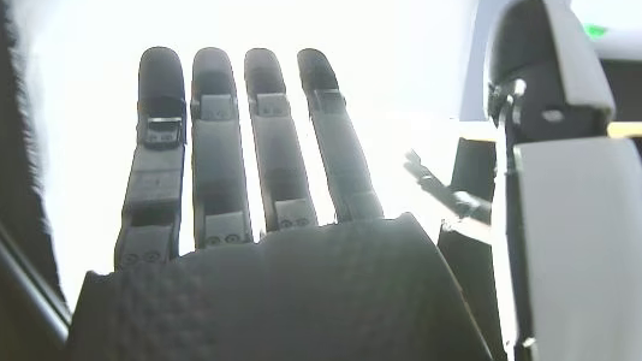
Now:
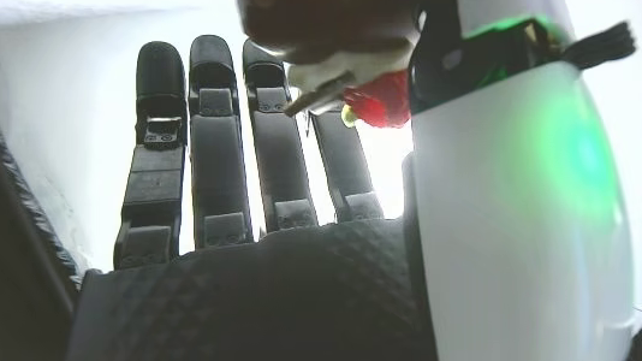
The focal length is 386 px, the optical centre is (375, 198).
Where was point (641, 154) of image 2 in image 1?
[459, 20]
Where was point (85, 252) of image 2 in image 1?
[37, 32]
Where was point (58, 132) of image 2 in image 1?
out of view
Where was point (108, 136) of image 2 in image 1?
out of view
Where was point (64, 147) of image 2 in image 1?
out of view
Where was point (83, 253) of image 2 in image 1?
[34, 32]
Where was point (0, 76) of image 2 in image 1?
out of view
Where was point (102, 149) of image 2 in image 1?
out of view
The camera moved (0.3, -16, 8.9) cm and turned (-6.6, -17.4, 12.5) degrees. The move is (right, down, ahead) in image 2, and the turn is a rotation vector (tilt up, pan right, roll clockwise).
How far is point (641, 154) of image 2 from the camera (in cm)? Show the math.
Match in image 1: (459, 20)
Lens distortion: too large to triangulate
Estimated depth ≈ 14.4 cm
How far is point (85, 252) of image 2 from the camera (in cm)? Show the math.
Match in image 1: (37, 32)
Lens distortion: too large to triangulate
Estimated depth ≈ 26.8 cm
